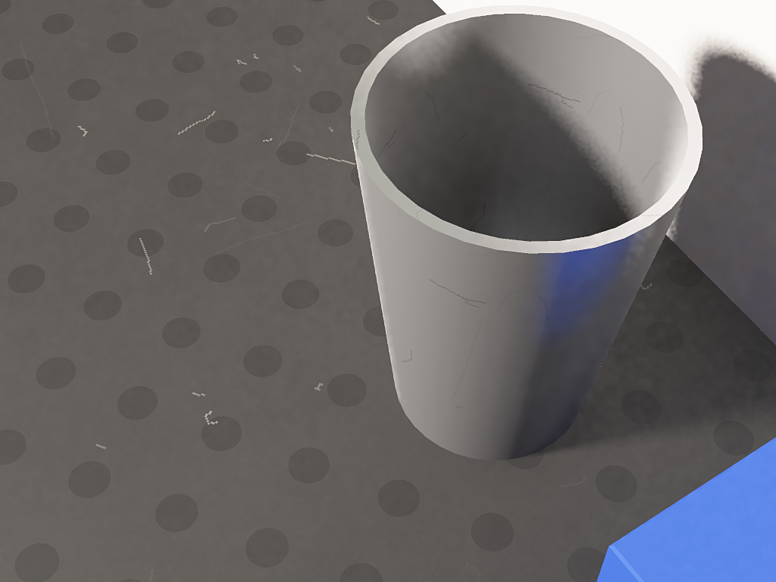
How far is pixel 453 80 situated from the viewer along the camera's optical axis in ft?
0.955

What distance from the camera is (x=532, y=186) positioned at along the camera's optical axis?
316mm

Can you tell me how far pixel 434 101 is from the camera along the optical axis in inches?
11.50

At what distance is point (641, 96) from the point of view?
0.279 metres

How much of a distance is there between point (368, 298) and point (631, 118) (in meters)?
0.102

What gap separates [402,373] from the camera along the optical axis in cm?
31.1

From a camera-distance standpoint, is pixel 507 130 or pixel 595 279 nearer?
pixel 595 279

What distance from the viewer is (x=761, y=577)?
0.862 ft

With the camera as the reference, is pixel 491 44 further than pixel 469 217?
No

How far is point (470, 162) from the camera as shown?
0.311 m

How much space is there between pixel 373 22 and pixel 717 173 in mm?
145

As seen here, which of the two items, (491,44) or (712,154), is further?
(712,154)

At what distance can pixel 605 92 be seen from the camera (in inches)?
11.30

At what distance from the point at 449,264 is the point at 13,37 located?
0.775ft

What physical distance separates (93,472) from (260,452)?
0.141ft

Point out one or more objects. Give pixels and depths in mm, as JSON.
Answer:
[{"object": "cup", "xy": [521, 169], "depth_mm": 314}]

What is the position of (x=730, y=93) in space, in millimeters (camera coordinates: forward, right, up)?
(317, 88, 51)

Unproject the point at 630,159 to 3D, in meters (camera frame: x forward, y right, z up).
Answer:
(0.289, 0.057, 0.031)
